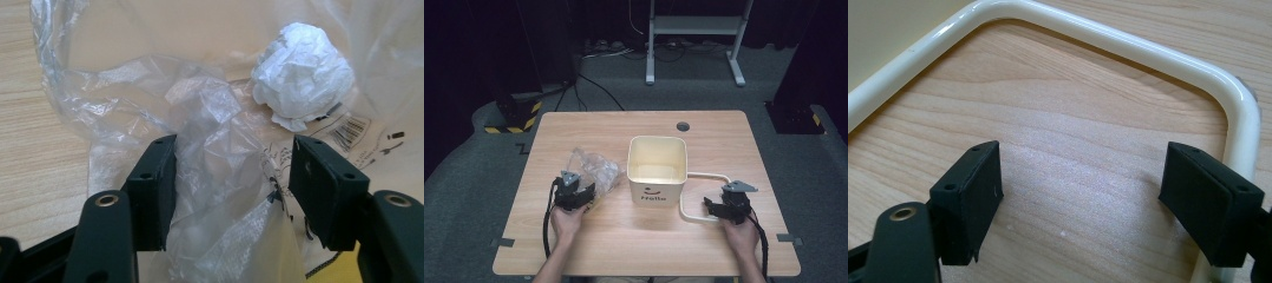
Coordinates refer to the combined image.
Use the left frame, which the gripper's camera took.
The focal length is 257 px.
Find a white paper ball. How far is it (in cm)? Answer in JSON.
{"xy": [304, 79], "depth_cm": 13.6}
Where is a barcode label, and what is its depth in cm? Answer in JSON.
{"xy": [351, 125], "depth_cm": 16.6}
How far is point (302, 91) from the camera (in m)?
0.138
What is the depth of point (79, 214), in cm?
13.1
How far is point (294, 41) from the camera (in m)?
0.134
